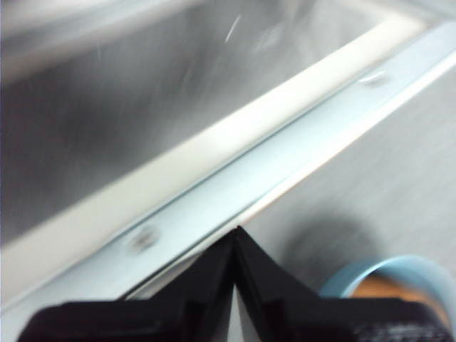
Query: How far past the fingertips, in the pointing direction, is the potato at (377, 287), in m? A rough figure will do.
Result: 0.10m
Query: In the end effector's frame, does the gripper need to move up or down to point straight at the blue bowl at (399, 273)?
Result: down
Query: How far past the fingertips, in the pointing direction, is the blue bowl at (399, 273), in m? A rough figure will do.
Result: 0.11m
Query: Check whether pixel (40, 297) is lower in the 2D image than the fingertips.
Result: yes
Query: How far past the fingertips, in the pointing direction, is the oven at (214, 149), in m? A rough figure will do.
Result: 0.03m
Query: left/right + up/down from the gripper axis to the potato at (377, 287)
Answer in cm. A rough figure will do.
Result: 11cm right, then 10cm down
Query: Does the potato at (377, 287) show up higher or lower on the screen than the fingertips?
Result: lower
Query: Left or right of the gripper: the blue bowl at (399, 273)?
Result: right
